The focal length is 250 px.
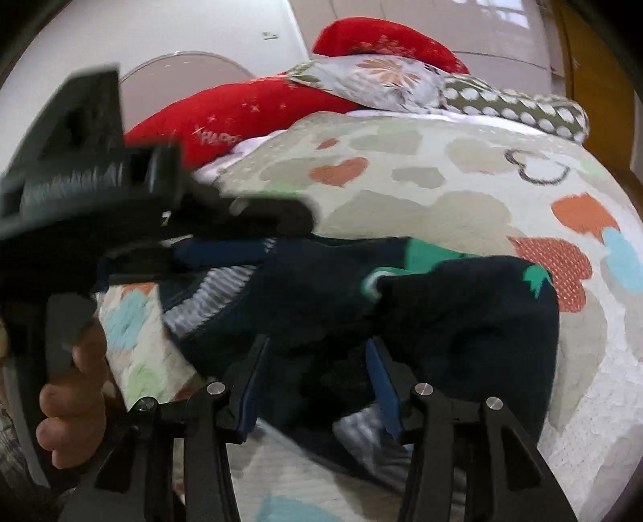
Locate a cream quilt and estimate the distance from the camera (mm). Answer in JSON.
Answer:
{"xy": [462, 193], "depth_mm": 230}

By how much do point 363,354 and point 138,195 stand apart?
0.14 meters

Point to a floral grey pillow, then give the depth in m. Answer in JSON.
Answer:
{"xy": [382, 80], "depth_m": 0.473}

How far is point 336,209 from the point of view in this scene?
0.27m

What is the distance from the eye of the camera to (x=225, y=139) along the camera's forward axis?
0.61 metres

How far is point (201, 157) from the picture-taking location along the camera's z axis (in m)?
0.64

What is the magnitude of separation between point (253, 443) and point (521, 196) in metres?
0.35

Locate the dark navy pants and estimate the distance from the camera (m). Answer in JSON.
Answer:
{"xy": [362, 321], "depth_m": 0.155}

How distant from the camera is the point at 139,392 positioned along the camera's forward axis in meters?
0.17

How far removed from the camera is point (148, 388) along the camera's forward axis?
0.17 m

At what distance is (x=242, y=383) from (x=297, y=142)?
1.721 ft

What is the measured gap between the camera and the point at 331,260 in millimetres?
195

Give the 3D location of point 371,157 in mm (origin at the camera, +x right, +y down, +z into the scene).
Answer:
(82, -183, 340)

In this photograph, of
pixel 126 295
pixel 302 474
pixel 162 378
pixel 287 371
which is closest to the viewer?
pixel 302 474

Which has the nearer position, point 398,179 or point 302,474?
point 302,474

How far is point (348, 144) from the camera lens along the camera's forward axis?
1.291 feet

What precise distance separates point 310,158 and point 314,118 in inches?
10.57

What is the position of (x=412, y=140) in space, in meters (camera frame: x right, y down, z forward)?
(0.159, -0.229, 0.347)

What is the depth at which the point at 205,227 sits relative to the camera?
93 millimetres

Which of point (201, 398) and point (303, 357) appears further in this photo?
point (303, 357)
